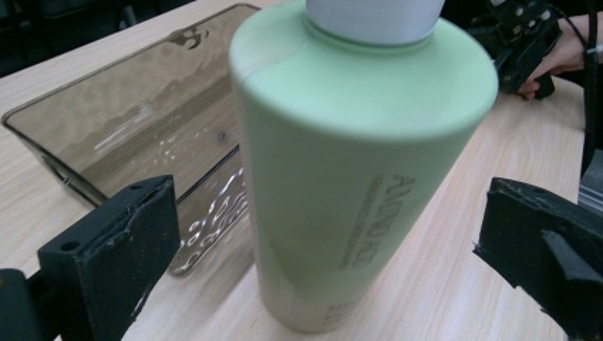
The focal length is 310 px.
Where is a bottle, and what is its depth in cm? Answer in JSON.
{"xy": [342, 158], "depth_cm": 7.7}
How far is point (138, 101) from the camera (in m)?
0.30
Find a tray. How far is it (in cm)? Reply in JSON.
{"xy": [134, 120], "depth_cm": 30.5}
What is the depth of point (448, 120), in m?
0.07
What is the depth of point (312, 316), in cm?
17.5
